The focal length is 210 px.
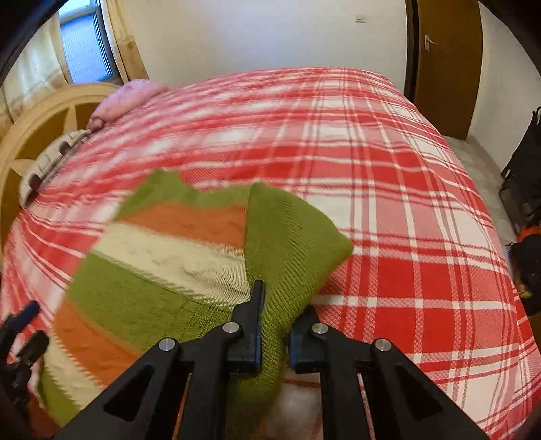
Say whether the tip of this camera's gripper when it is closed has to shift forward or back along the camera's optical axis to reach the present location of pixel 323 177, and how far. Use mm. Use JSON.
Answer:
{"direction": "forward", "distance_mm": 80}

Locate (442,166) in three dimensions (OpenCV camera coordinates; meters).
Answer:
(0.232, -0.090, 0.203)

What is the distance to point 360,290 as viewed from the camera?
13.1 centimetres

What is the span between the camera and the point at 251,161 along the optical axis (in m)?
0.250

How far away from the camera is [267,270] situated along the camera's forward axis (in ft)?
0.345

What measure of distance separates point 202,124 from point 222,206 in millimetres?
319

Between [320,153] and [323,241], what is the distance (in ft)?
0.566

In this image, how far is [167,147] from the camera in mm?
329

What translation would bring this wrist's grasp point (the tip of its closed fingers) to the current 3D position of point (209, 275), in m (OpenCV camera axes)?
(-0.040, -0.010, -0.009)

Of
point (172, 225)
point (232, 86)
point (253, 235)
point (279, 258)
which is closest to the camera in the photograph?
point (279, 258)

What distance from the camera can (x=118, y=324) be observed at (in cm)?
9.6

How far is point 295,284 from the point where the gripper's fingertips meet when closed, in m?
0.041

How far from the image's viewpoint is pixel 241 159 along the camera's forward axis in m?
0.256

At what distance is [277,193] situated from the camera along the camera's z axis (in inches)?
5.57

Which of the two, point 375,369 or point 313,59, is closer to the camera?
point 375,369

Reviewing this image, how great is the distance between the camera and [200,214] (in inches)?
6.16

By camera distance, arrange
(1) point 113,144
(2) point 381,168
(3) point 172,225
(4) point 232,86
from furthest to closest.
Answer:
(4) point 232,86 → (1) point 113,144 → (2) point 381,168 → (3) point 172,225

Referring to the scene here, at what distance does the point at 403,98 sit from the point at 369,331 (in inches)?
24.98

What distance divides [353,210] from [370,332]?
0.106m

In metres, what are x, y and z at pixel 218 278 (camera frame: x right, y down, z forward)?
(-0.032, 0.028, 0.119)

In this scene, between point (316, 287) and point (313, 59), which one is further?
point (313, 59)

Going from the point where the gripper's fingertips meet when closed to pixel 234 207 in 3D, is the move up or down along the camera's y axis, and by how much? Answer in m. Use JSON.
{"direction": "up", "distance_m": 0.055}

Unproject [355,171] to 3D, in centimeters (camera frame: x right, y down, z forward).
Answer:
(9.1, -6.7, 21.0)

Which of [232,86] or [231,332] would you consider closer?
[231,332]

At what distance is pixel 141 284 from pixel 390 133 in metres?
0.359

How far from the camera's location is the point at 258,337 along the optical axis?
0.072 metres

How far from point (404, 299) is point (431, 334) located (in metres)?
0.036
